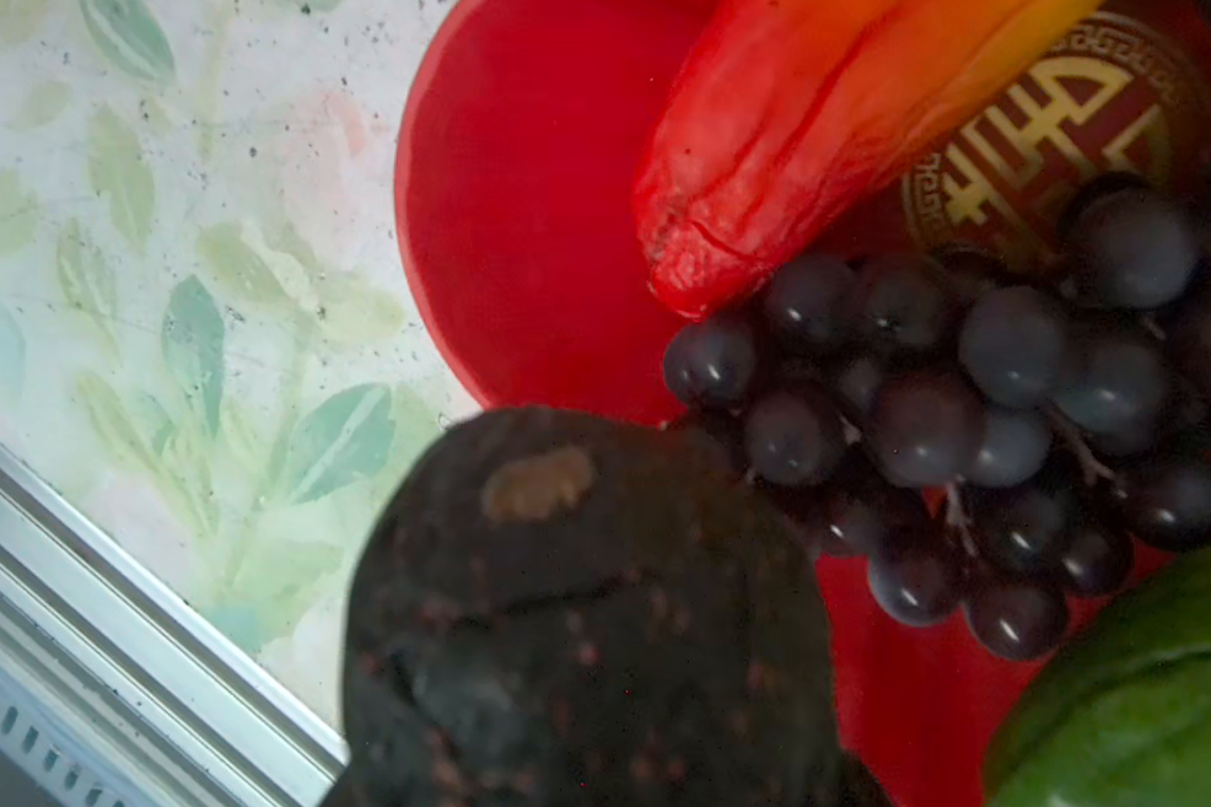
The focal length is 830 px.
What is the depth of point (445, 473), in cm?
7.6
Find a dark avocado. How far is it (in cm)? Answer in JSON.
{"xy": [499, 781], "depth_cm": 6.3}
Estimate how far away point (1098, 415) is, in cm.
13.5
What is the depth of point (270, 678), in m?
0.285
